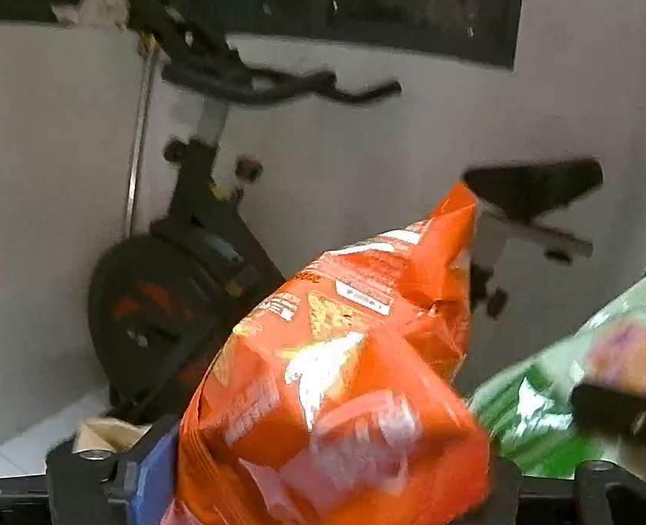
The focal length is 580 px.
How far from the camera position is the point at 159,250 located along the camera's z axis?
1.183 metres

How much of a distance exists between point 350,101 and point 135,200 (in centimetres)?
65.3

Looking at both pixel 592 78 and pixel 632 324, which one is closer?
pixel 632 324

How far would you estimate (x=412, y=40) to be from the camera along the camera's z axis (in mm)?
1236

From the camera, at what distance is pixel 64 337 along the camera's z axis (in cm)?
134.0

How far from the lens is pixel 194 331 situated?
117.5 cm

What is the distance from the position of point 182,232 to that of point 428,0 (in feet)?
2.476

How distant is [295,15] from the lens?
54.58 inches

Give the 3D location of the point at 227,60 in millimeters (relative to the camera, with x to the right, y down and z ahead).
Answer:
(-184, -401, 1083)

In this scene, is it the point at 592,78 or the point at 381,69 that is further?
the point at 381,69

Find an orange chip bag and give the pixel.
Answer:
(333, 426)

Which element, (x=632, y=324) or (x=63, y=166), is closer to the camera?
(x=632, y=324)

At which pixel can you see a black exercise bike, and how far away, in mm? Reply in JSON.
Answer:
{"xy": [202, 247], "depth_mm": 1142}

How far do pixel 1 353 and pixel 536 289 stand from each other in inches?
46.95

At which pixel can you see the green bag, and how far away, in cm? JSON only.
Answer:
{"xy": [593, 371], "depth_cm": 19.7}

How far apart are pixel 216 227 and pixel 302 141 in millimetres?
321

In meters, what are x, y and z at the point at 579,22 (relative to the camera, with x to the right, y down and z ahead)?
(0.525, -0.484, 1.014)

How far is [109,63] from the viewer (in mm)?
1314

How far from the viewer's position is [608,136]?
1.044 meters

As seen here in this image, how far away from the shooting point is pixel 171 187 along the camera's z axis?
4.842 ft
